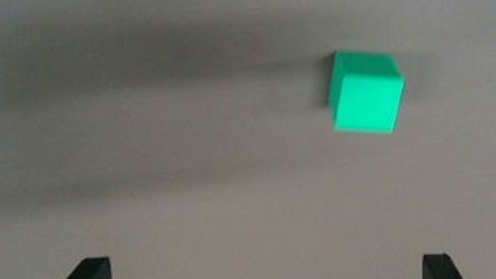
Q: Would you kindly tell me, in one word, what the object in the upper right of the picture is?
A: Cube
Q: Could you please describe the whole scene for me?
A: A bright green cube sits on a plain greyish surface, toward the upper right of the view. Soft, dark shadows stretch across the surface. Two dark tips, probably the gripper's fingers, show at the bottom edge.
Q: sideways offset the green cube located at column 365, row 91 vs gripper
I need it in centimeters. Leave out the unit. Use signs: + is left.
A: -4.8
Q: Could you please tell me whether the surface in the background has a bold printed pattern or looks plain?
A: The surface looks plain, with only soft shadows across it.
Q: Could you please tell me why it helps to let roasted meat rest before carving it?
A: Resting lets the juices settle back through the meat, so less runs out when it is carved.
